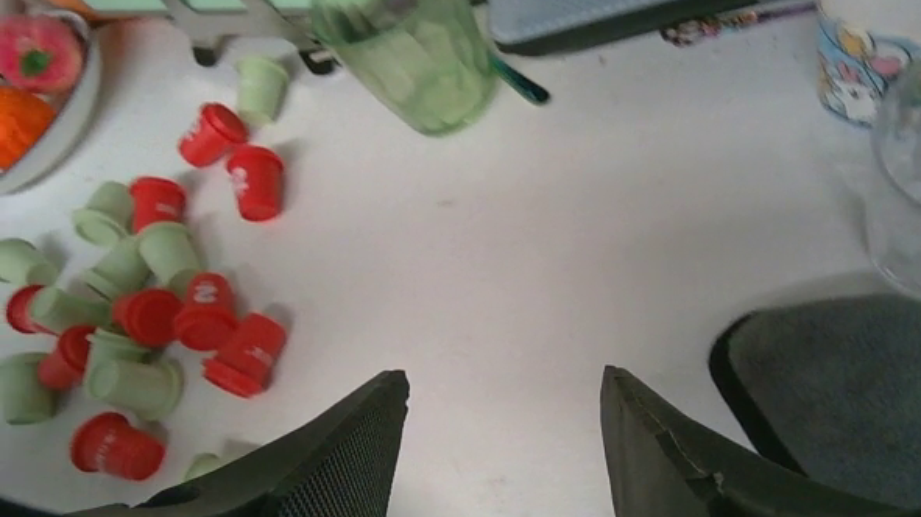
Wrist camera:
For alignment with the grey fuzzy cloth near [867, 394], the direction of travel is right.
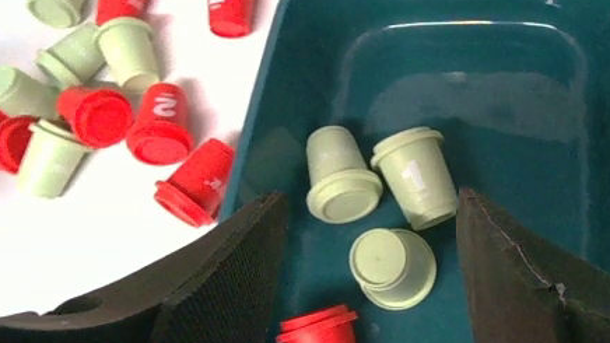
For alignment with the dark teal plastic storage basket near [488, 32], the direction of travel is right.
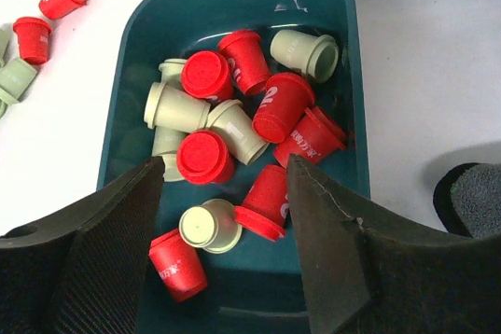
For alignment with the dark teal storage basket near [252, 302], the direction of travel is right.
